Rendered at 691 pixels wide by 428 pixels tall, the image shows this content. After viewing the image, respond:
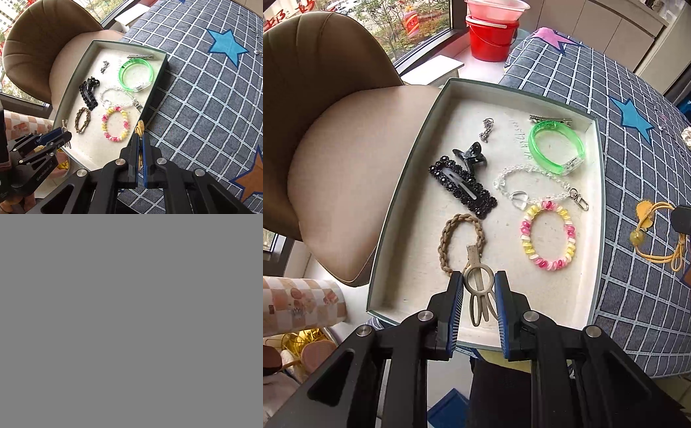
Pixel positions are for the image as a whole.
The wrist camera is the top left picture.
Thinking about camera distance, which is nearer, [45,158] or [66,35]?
[45,158]

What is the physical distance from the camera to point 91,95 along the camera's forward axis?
0.292 meters

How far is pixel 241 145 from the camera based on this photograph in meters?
0.171

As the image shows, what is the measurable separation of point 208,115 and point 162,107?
0.321 feet

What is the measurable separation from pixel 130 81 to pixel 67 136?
0.174 meters

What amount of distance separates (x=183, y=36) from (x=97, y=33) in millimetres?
456

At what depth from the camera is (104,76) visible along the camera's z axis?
11.73 inches

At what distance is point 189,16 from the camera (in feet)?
0.864

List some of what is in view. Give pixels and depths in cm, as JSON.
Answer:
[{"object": "tablecloth", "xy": [213, 99], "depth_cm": 21.1}]

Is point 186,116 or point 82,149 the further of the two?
point 82,149

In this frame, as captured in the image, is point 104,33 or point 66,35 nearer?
point 104,33

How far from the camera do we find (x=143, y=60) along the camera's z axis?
0.839ft

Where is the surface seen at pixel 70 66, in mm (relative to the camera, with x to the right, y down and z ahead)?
(-305, -198, 539)

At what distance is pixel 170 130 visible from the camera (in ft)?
0.756

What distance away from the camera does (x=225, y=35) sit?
0.221 m

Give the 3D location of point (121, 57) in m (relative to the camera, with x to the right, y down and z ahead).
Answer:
(-0.025, -0.123, 0.294)

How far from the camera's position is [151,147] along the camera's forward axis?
96 millimetres

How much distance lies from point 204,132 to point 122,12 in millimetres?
1182
